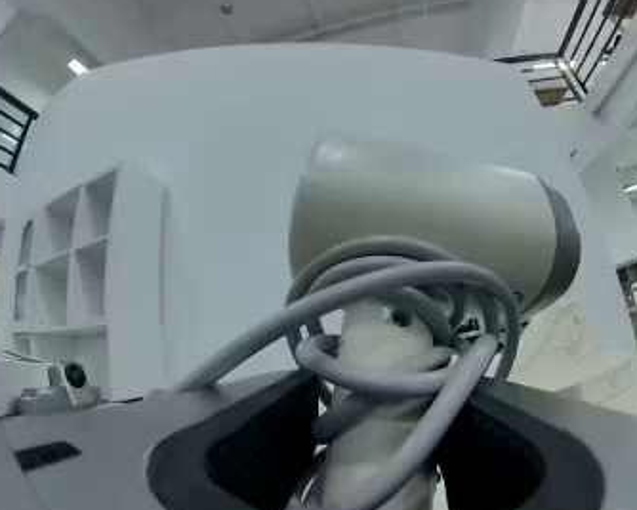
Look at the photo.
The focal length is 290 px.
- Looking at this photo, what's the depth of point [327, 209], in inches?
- about 4.2 in
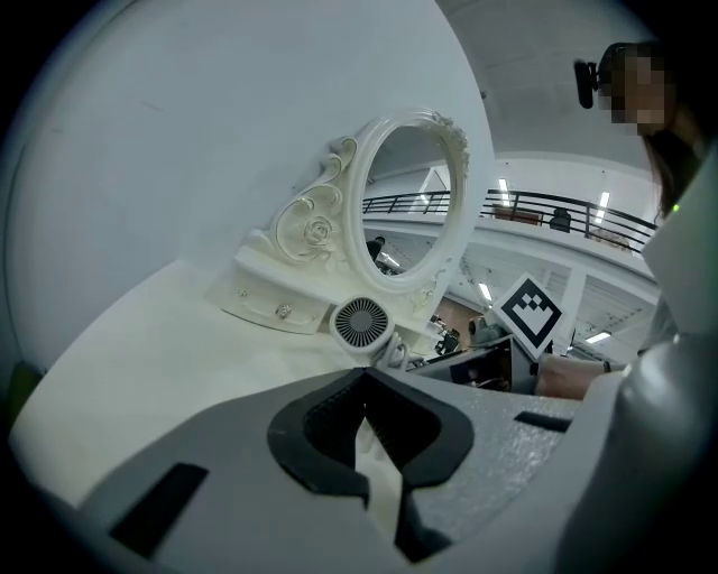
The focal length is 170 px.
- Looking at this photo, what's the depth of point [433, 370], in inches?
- about 5.9 in
